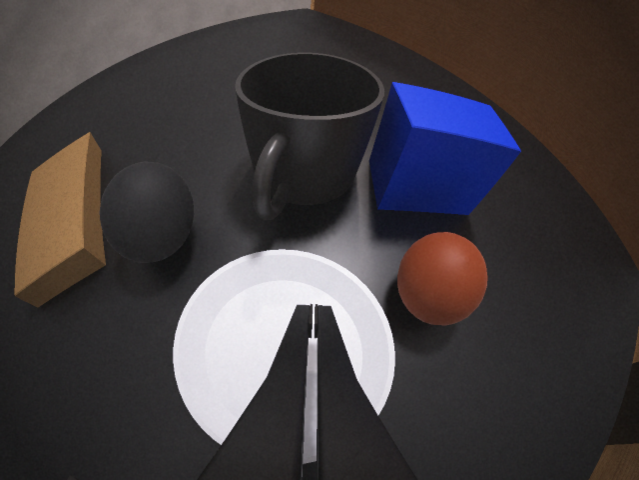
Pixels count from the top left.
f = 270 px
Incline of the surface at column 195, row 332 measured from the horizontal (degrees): 35
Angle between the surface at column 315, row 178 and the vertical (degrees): 4
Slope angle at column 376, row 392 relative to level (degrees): 35
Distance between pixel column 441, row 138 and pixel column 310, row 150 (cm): 7.9
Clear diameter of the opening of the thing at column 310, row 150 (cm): 9.0
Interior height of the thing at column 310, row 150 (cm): 7.7
